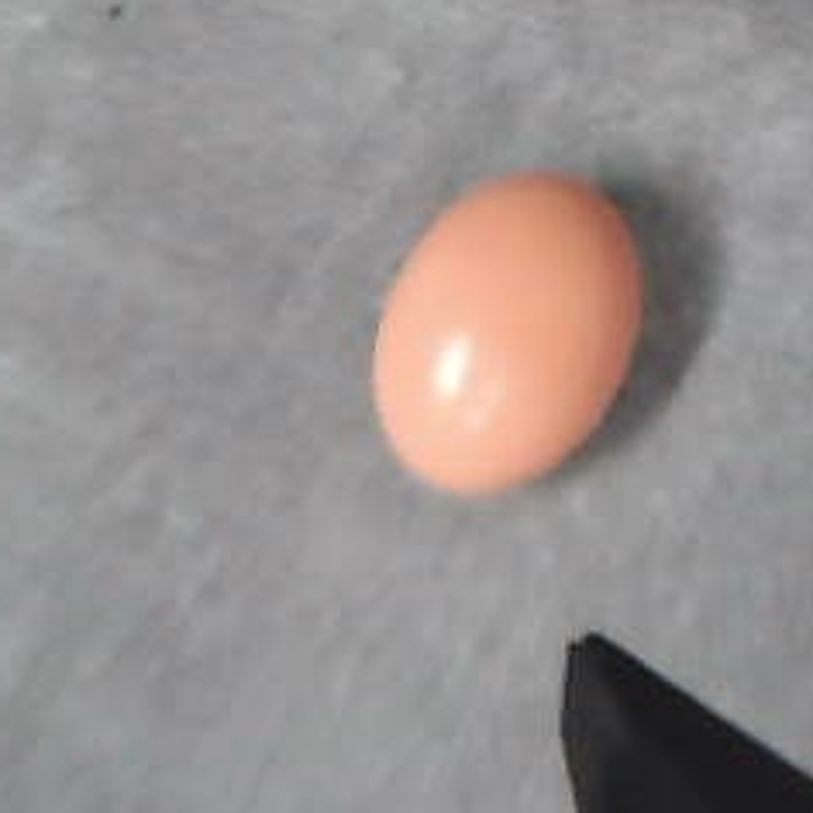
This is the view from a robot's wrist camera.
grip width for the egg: 43 mm
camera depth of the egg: 265 mm
